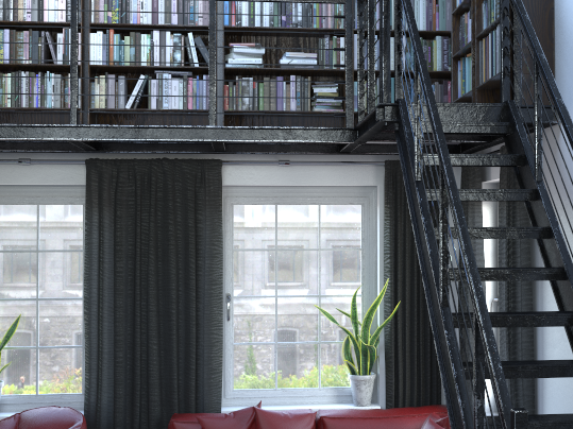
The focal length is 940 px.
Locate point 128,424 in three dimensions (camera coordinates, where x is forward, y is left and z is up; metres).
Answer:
(6.66, 1.09, -1.46)

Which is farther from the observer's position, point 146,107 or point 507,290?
point 146,107

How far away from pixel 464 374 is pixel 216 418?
318 cm

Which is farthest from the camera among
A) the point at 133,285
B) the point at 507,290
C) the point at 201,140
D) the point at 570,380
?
the point at 133,285

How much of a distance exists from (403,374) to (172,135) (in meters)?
2.40

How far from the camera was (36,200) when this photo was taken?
22.5ft

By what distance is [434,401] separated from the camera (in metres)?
6.71

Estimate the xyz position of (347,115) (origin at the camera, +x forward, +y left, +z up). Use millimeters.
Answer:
(5900, -381, 624)

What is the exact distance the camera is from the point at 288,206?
274 inches

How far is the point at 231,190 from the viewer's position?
692 centimetres

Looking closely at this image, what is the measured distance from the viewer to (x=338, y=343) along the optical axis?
6.93 metres

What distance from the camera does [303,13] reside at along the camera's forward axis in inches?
259

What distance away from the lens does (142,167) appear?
667cm

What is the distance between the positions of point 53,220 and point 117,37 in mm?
1394

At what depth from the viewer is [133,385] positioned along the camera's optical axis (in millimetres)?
6629

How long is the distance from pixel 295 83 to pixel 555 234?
2962 mm

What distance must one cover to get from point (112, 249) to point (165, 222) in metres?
0.41

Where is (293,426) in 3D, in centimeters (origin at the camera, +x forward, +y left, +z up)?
(622, -5, -139)

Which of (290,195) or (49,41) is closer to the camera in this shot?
(49,41)

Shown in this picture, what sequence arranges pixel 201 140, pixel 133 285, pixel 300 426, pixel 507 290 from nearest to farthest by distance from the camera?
pixel 507 290 < pixel 201 140 < pixel 300 426 < pixel 133 285

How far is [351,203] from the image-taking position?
6.96 meters

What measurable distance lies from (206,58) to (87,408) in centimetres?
255
